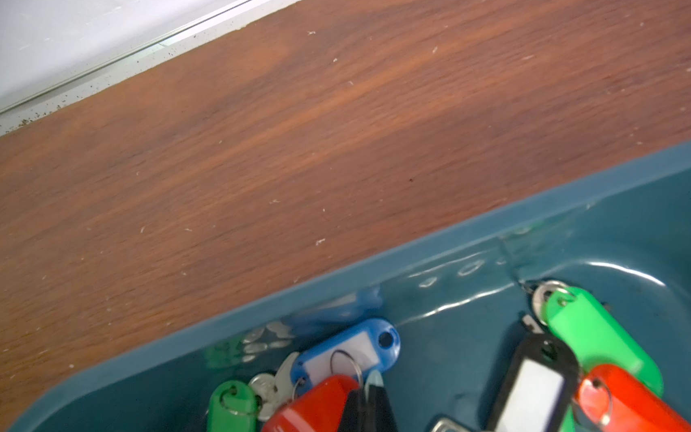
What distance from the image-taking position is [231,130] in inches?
6.47

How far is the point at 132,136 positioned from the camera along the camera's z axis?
17.6 cm

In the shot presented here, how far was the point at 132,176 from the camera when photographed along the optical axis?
16.8 centimetres

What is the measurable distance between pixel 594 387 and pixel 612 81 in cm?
13.1

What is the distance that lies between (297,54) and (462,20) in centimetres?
9.5

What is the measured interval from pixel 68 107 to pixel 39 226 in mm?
75

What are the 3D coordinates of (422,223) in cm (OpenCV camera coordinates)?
(3.7, 0.4, 12.8)

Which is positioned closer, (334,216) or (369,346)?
(369,346)

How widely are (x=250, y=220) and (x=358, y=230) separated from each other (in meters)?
0.058

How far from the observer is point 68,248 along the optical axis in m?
0.161

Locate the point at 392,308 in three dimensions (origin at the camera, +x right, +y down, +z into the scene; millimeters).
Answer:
(19, 35, 108)

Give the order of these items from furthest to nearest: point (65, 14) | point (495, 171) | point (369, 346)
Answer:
point (65, 14) > point (495, 171) > point (369, 346)

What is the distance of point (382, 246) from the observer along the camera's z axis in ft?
0.421

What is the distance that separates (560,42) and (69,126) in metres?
0.291

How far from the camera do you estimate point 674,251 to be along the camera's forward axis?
95 millimetres

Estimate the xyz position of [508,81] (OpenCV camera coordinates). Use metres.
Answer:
(0.083, -0.064, 0.141)

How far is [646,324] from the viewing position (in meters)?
0.097

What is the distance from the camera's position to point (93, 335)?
0.144 m

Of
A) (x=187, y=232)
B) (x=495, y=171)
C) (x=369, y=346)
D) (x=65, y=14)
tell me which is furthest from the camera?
(x=65, y=14)

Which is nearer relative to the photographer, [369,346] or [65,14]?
[369,346]

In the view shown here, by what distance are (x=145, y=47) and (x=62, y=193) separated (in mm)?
102

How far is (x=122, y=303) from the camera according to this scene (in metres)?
0.146
